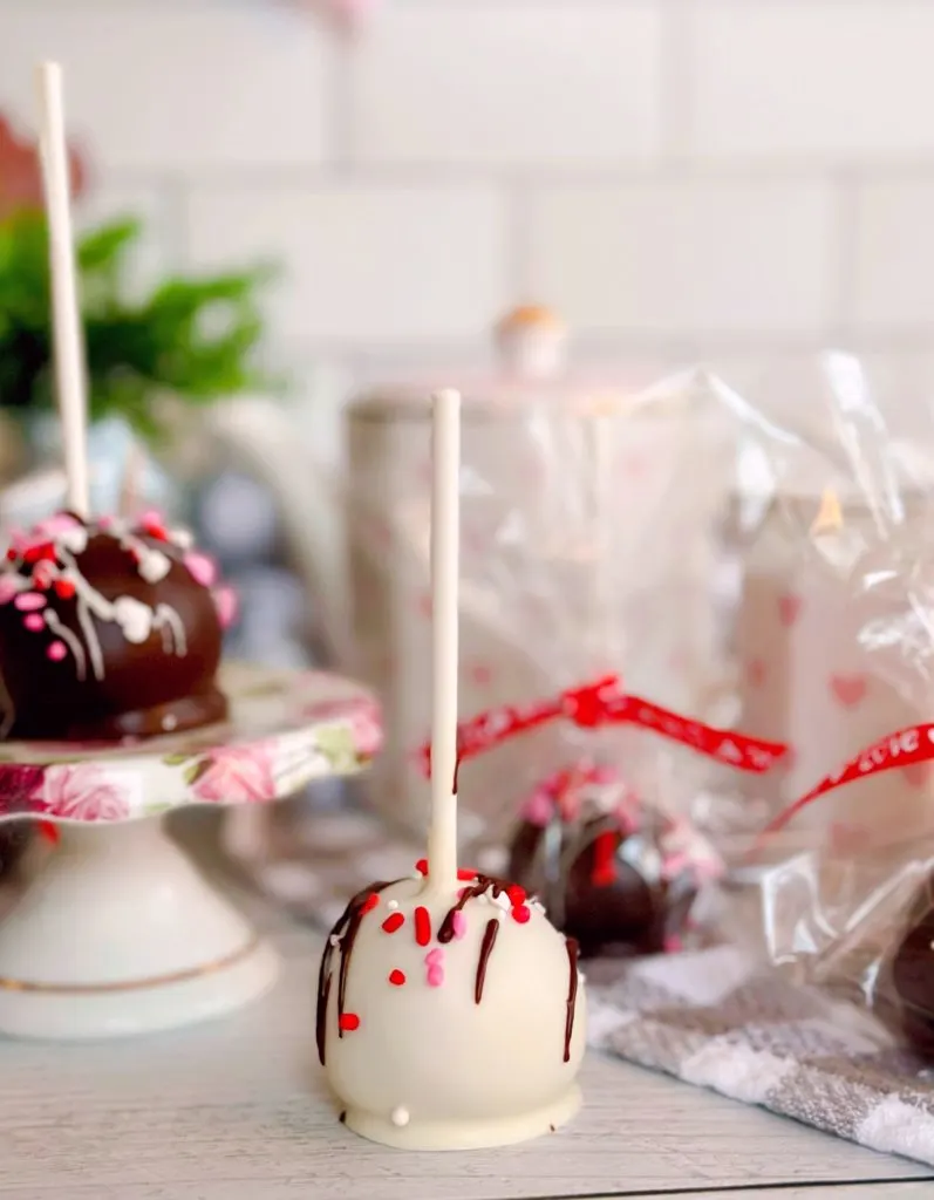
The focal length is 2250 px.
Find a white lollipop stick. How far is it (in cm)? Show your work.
Location: (445, 639)
Edges: (442, 887), (449, 390)
Size in the image = √((449 − 442)² + (887 − 390)²) = 497 px
True size ≈ 8.8 cm
Distance = focal length × true size / size in the image = 2250 × 8.8 / 497 = 39.8 cm
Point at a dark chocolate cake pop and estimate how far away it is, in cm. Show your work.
Location: (607, 864)
Edges: (526, 806), (687, 919)
Size in the image = √((687 − 526)² + (919 − 806)²) = 197 px
True size ≈ 4.2 cm
Distance = focal length × true size / size in the image = 2250 × 4.2 / 197 = 48.0 cm
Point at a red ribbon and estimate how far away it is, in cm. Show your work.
Location: (609, 711)
Edges: (423, 748), (786, 748)
Size in the image = 786 − 423 = 363 px
True size ≈ 7.8 cm
Distance = focal length × true size / size in the image = 2250 × 7.8 / 363 = 48.3 cm
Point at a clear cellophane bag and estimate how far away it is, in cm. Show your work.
Location: (575, 649)
Edges: (551, 400), (599, 947)
Size in the image = √((599 − 551)² + (947 − 400)²) = 549 px
True size ≈ 12.9 cm
Distance = focal length × true size / size in the image = 2250 × 12.9 / 549 = 52.9 cm
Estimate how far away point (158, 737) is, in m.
0.450
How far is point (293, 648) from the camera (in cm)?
60.7
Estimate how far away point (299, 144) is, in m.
0.689
